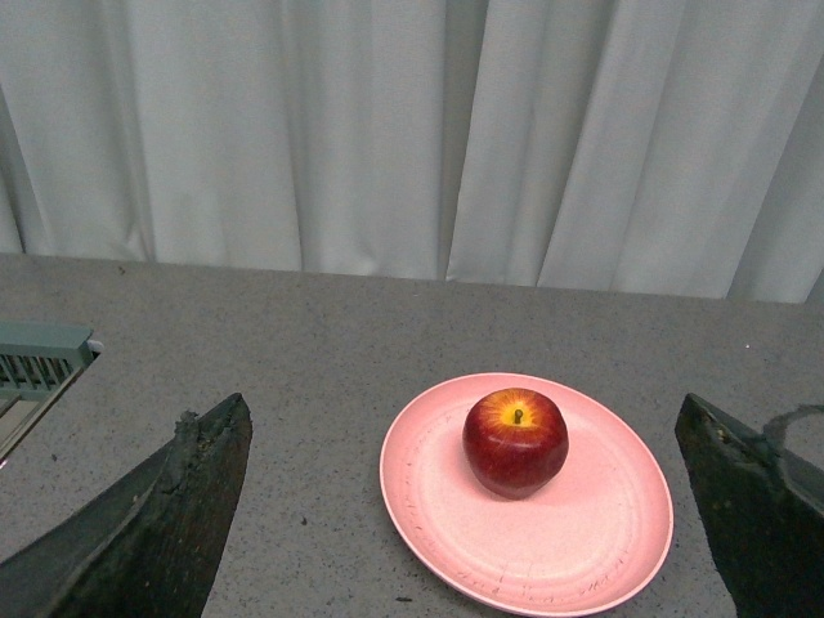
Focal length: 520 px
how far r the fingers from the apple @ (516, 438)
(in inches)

11.3 in

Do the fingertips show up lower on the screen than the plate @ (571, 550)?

No

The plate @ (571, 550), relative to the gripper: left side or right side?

Right

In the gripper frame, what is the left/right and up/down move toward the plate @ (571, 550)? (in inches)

Right 4.2 in / down 10.5 in

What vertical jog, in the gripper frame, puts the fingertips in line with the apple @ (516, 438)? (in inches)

Down 7.7 in

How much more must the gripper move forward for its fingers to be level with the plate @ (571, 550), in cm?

15.8 cm

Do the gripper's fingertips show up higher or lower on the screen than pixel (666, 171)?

Lower

